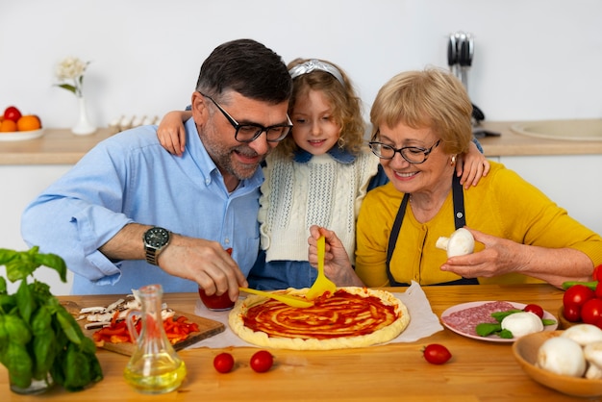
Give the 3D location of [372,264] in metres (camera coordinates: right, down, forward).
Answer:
(0.23, 0.21, 2.45)

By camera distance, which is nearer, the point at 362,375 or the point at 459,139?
the point at 362,375

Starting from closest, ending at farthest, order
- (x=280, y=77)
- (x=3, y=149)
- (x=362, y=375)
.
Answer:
(x=362, y=375)
(x=280, y=77)
(x=3, y=149)

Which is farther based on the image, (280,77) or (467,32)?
(467,32)

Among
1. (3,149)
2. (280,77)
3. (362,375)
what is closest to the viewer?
(362,375)

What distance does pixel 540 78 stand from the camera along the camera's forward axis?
12.7ft

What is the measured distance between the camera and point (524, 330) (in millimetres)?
1612

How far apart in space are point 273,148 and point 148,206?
0.43 metres

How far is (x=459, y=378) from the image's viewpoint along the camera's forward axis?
1.47m

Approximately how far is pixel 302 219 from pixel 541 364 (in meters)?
1.34

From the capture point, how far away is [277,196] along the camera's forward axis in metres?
2.61

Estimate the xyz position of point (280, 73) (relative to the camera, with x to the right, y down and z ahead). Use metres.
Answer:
(-0.06, -0.37, 2.19)

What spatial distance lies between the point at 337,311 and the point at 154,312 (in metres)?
0.59

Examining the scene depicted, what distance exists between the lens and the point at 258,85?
215cm

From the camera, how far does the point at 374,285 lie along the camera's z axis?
246 centimetres

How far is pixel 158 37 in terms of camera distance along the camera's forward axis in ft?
12.5

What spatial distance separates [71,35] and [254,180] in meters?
1.86

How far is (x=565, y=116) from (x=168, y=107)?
204cm

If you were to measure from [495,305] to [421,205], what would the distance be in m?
0.63

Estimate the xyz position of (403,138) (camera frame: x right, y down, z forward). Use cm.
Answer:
(30, -19, 224)

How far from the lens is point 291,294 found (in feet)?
6.49

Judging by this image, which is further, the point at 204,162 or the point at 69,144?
the point at 69,144

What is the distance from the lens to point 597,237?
6.84 ft
